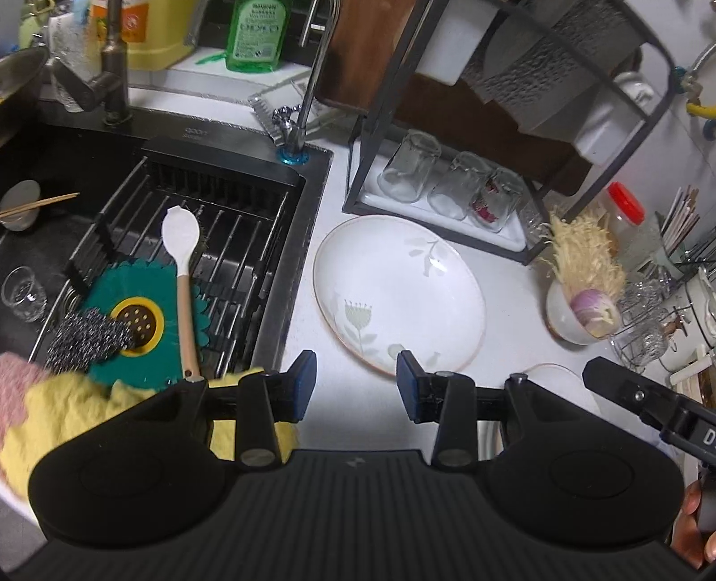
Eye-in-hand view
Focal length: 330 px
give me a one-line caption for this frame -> A wrist-camera view of a kitchen counter with a dark sink on the left, dishes on a white worktop and a black gripper in the foreground.
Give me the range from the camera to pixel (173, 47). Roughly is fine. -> It's about 38 centimetres away.
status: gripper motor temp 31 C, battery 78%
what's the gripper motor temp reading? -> The gripper motor temp is 31 C.
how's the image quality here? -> Fairly clear, slightly soft
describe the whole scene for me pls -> It's a kitchen counter seen from above, with a dark sink and drying rack on the left and a white worktop on the right. A patterned white plate sits in the middle, with a rack of glasses behind it and a bowl of vegetables to the right. The two black fingers of a gripper reach in from the bottom, and part of a hand shows at the right edge.
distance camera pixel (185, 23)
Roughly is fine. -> The depth is 37 centimetres.
